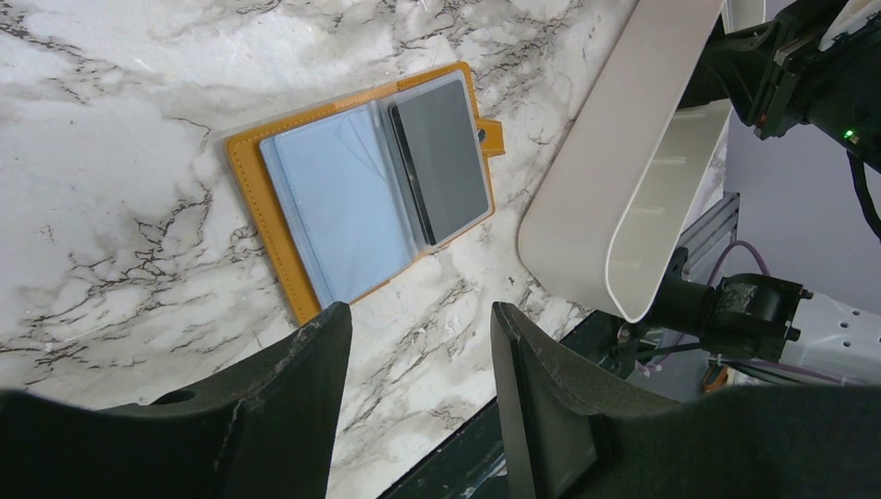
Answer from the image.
### Do you know how wide the card holder at (341, 186) is?
99 mm

### What is the depth value of the card holder at (341, 186)?
227 mm

